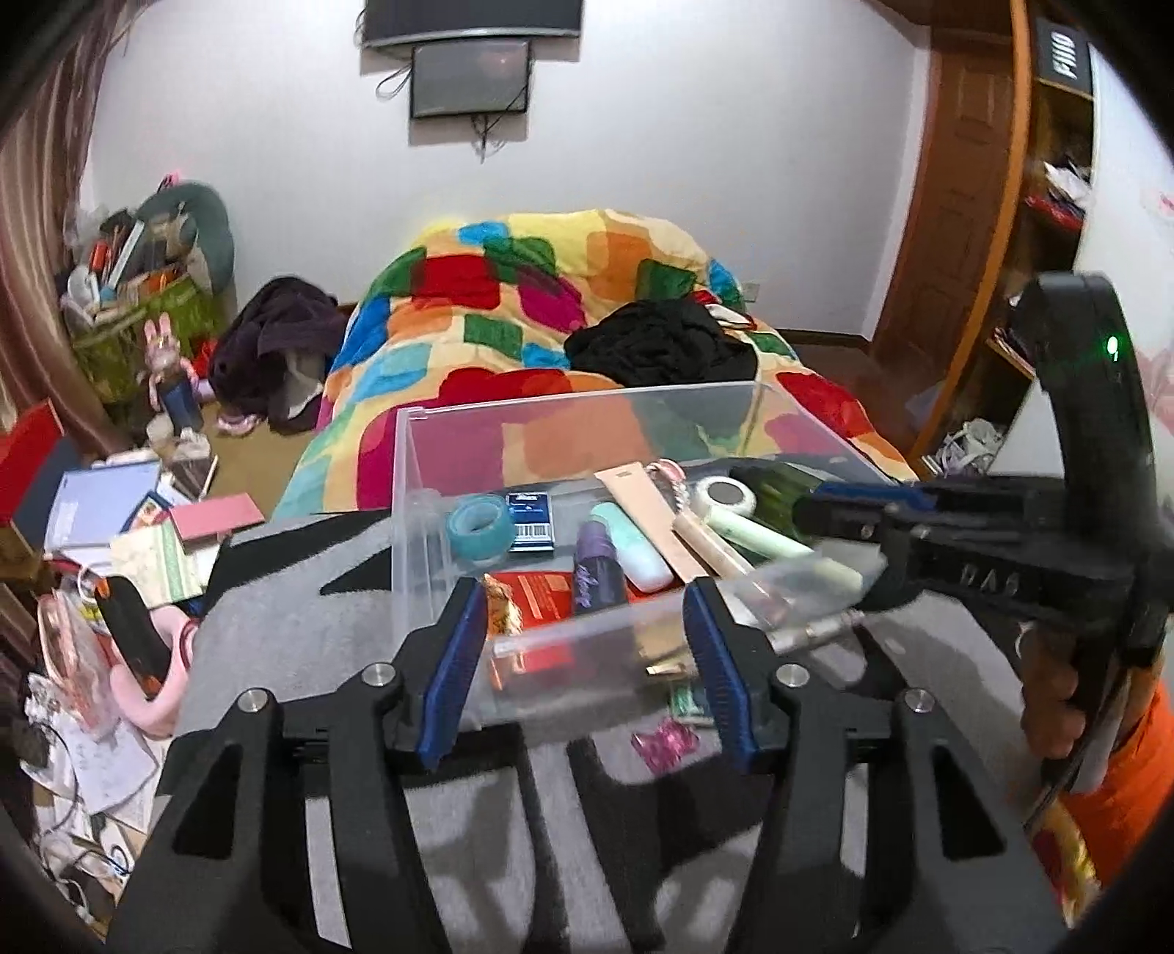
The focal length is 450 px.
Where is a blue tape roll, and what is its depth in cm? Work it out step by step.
Position in the image: (478, 528)
Endpoints: (448, 536), (512, 520)
Size in pixels = sqrt((512 - 448)^2 + (536 - 520)^2) = 66 px
Real size: about 3.8 cm
Distance = focal length * real size / size in pixels = 450 * 3.8 / 66 = 25.9 cm
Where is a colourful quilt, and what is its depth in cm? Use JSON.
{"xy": [470, 319], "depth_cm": 68.0}
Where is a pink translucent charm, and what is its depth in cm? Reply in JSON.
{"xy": [662, 746], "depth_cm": 17.0}
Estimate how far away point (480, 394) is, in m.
0.503
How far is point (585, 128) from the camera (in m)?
1.283
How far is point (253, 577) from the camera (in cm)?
22.1
